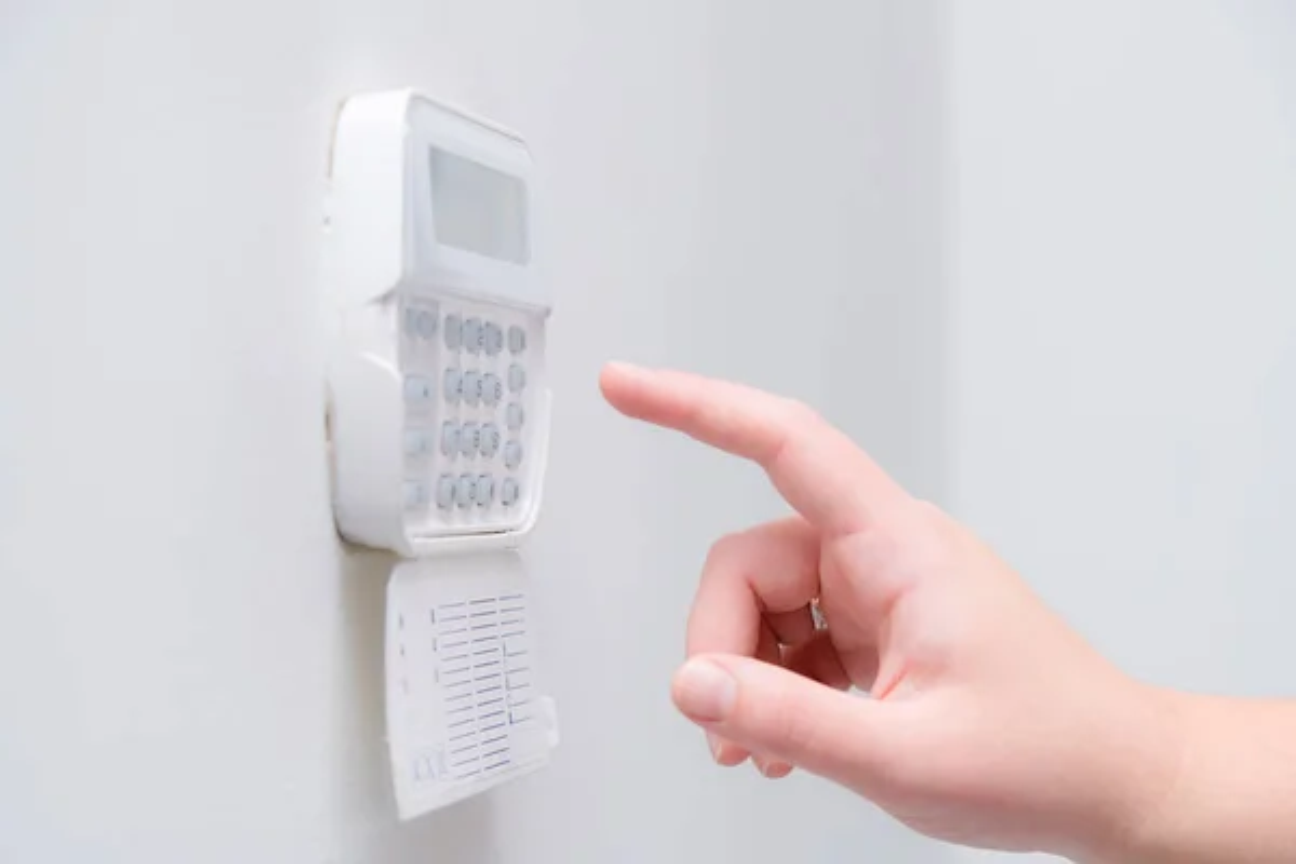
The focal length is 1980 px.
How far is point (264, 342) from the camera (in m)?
0.628
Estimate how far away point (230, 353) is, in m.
0.615
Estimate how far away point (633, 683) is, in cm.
84.3
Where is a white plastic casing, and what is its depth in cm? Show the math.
Location: (415, 320)
Edges: (415, 96), (446, 549)
Apparent size = √((446 − 415)² + (549 − 96)²) = 454 px
True size ≈ 15.0 cm
Distance = focal length × true size ÷ apparent size = 1980 × 15.0 ÷ 454 = 65.4 cm
